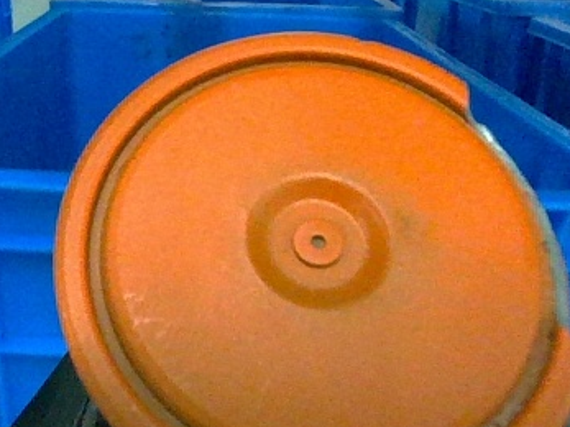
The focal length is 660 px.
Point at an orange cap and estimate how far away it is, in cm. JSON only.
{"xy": [312, 276], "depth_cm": 6.4}
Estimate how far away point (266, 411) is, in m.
0.063
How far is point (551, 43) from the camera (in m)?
0.619
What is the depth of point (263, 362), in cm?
6.3
